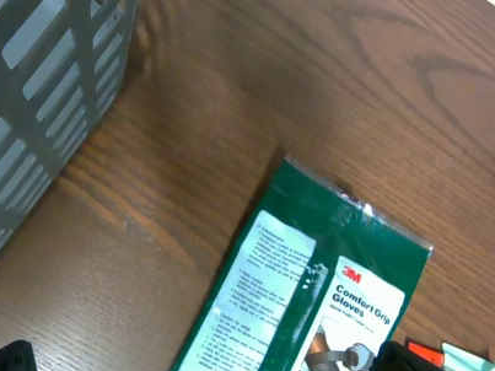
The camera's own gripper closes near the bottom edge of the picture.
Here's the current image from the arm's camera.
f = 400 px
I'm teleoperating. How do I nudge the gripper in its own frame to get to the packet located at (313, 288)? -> 8.0 cm right, 9.7 cm down, 16.6 cm forward
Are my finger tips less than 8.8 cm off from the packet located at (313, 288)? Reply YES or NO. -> NO
